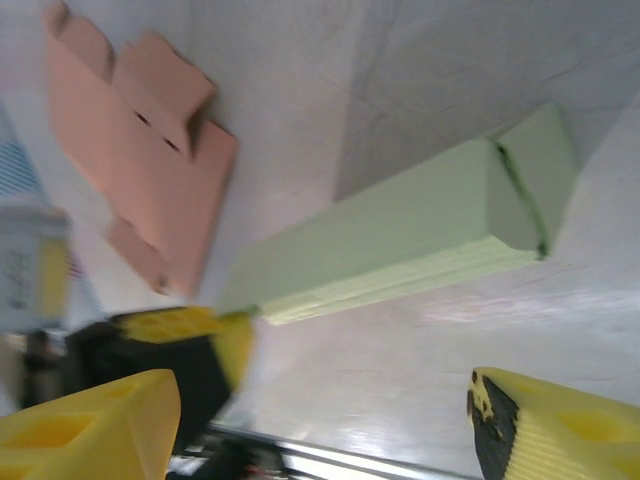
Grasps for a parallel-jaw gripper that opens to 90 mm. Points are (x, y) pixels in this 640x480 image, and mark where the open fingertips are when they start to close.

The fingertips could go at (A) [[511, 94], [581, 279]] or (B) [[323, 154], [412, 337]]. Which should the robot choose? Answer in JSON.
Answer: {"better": "B", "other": "slips"}

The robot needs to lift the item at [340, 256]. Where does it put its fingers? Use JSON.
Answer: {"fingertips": [[320, 188], [378, 316]]}

